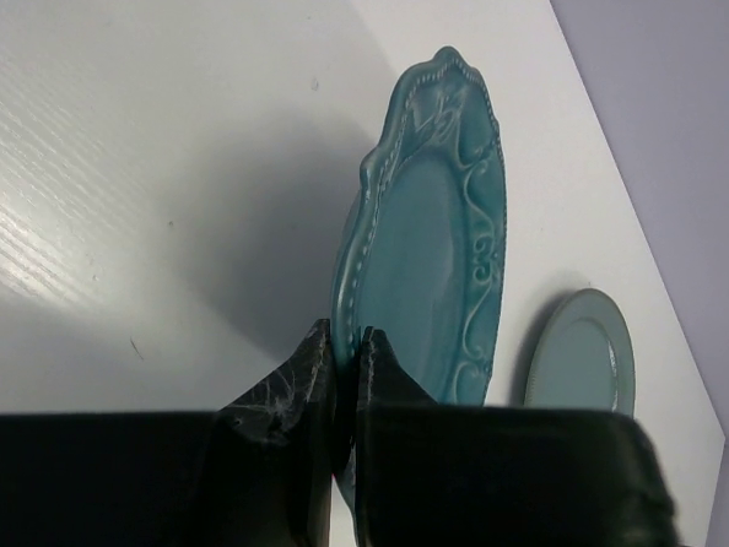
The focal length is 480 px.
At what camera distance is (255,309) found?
24.5cm

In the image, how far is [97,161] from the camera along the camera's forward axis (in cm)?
19.9

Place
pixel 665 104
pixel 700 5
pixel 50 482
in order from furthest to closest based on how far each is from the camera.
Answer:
pixel 665 104, pixel 700 5, pixel 50 482

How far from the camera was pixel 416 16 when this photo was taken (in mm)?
324

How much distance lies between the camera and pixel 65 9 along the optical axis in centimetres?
19.3

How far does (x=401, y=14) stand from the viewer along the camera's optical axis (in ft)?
1.03

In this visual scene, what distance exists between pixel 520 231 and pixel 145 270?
30.1 cm

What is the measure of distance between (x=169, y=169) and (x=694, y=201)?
0.55 meters

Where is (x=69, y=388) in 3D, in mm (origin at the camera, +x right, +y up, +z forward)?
(-118, -46, 192)

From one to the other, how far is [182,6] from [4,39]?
0.07 meters

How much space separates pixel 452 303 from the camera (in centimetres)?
24.4

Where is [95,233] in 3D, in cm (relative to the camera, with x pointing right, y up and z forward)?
(-11.1, 1.6, 19.8)

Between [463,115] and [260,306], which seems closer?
[463,115]

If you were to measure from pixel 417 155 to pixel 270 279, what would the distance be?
0.11m

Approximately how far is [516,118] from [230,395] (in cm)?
31.7

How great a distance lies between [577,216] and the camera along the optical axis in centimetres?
47.1

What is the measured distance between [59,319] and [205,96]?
0.388 feet

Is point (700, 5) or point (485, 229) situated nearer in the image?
point (485, 229)

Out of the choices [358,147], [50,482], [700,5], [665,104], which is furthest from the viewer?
[665,104]

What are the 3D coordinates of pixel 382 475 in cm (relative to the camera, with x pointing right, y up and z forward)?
(0.1, -1.3, 3.1)

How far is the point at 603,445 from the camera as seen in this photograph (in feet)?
0.10

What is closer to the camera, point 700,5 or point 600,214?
point 700,5

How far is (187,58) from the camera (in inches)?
8.81
